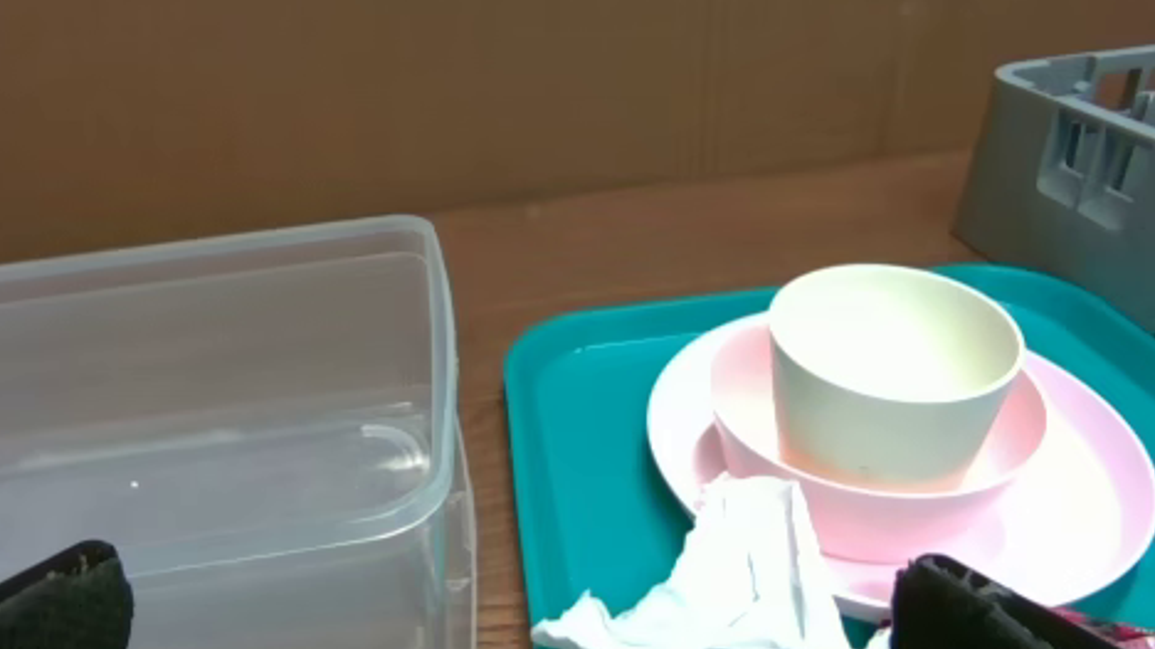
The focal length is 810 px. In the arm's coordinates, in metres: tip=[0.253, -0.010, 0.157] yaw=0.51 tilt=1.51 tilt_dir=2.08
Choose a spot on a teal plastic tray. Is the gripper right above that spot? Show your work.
Teal plastic tray: at (603, 521)
Where the gripper would land: below the picture
Error right in the picture ≈ 0.024 m
Error up in the picture ≈ 0.171 m
Picture right, in the arm's axes = (cos(yaw), sin(yaw)) = (cos(0.51), sin(0.51)) = (0.873, 0.488)
Picture up, in the arm's axes = (-sin(yaw), cos(yaw)) = (-0.488, 0.873)
Move = error right * picture right + error up * picture up = 0.024 * (0.873, 0.488) + 0.171 * (-0.488, 0.873) = (-0.062, 0.161) m
Goal = tip + move = (0.253, -0.010) + (-0.062, 0.161) = (0.191, 0.151) m
Distance to move = sqrt((-0.062)^2 + 0.161^2) = 0.173 m
Lined up (within 0.02 m)? 0.173 >= 0.02, so no
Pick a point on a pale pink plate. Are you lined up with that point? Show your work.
Pale pink plate: at (1064, 534)
Where the gripper would land: below the picture
Error right in the picture ≈ 0.185 m
Error up in the picture ≈ 0.137 m
Picture right, in the arm's axes = (cos(yaw), sin(yaw)) = (cos(0.51), sin(0.51)) = (0.873, 0.488)
Picture up, in the arm's axes = (-sin(yaw), cos(yaw)) = (-0.488, 0.873)
Move = error right * picture right + error up * picture up = 0.185 * (0.873, 0.488) + 0.137 * (-0.488, 0.873) = (0.095, 0.210) m
Goal = tip + move = (0.253, -0.010) + (0.095, 0.210) = (0.348, 0.200) m
Distance to move = sqrt(0.095^2 + 0.210^2) = 0.230 m
Lined up (within 0.02 m)? 0.230 >= 0.02, so no
